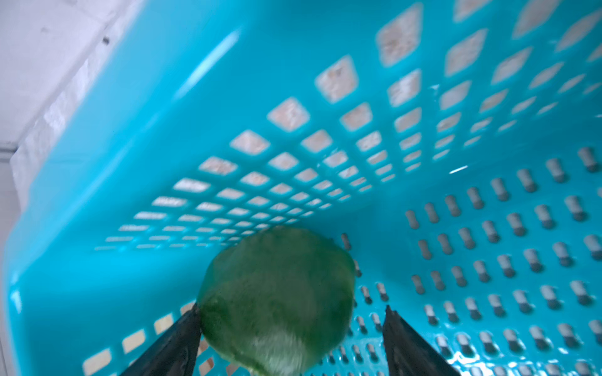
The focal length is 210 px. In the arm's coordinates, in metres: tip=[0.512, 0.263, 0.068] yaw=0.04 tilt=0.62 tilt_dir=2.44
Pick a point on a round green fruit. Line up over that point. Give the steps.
Round green fruit: at (276, 299)
Spot straight below the gripper: (295, 315)
Gap right in the image: about -0.005 m
Gap up in the image: about 0.010 m
Image right, in the arm's axes = (cos(yaw), sin(yaw)) = (cos(0.04), sin(0.04)) = (0.999, 0.040)
Image up, in the arm's axes = (-sin(yaw), cos(yaw)) = (-0.040, 0.999)
Move = gap right * image right + gap up * image up = -0.005 * (0.999, 0.040) + 0.010 * (-0.040, 0.999) = (-0.005, 0.010) m
Target = tip + move = (0.512, 0.263) + (-0.005, 0.010) = (0.507, 0.273) m
Distance to move = sqrt((-0.005)^2 + 0.010^2) = 0.011 m
Lined up before moving (within 0.02 m)? 0.011 < 0.02, so yes
